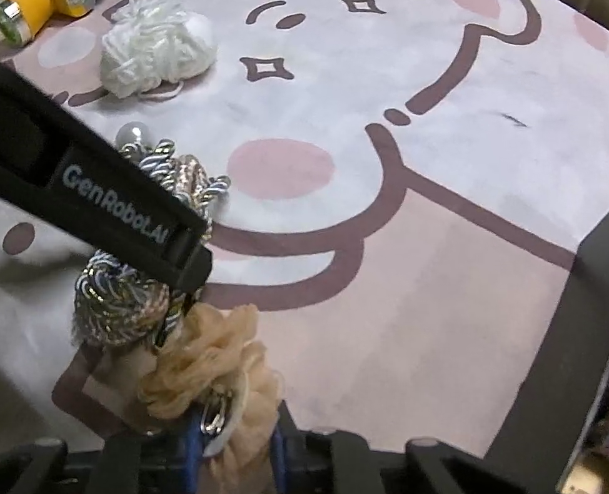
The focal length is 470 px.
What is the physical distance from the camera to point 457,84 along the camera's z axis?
0.841 feet

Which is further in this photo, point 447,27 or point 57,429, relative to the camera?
point 447,27

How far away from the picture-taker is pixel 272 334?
181 millimetres

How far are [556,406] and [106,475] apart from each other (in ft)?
0.42

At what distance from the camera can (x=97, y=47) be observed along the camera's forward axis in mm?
286

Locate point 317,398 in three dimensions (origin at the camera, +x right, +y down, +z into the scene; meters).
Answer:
(0.006, 0.056, 0.169)

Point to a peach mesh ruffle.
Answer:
[211,363]

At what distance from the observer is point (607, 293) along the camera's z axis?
13.7 centimetres

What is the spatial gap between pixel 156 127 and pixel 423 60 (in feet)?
0.54

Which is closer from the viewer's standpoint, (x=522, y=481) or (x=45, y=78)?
(x=522, y=481)

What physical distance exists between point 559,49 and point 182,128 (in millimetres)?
272

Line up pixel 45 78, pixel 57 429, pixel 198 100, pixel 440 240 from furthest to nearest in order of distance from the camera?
pixel 45 78 → pixel 198 100 → pixel 440 240 → pixel 57 429

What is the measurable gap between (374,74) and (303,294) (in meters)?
0.14

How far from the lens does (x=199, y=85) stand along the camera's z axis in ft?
0.83

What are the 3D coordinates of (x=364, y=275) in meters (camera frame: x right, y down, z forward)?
(0.025, 0.012, 0.195)

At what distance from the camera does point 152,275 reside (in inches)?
4.05

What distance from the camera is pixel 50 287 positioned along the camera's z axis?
0.19 m

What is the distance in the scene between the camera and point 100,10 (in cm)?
31.9
